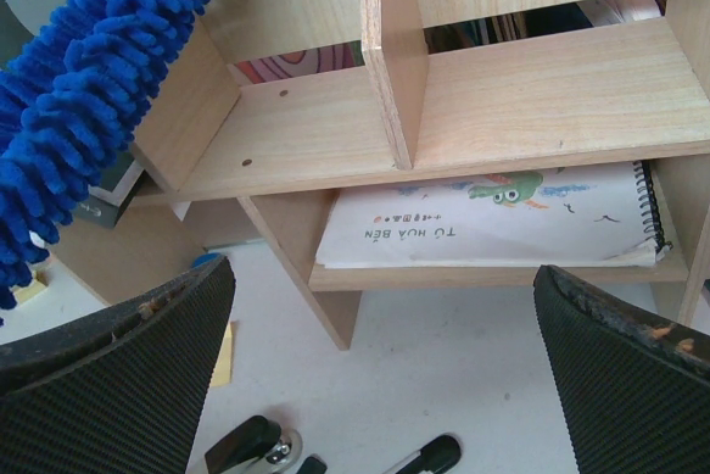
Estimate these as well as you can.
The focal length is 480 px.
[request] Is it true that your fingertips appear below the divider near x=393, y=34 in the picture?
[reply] Yes.
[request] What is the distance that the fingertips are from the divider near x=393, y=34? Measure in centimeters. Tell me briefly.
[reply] Close to 18.5 centimetres.
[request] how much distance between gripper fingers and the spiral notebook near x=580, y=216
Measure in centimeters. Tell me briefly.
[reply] Roughly 28.5 centimetres.
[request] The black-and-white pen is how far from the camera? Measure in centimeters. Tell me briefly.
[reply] Depth: 41.5 centimetres.
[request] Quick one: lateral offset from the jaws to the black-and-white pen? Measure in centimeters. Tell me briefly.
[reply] 4.3 centimetres right to line up with the black-and-white pen.
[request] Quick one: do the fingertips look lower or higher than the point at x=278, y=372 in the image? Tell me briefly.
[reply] The fingertips are higher in the image.
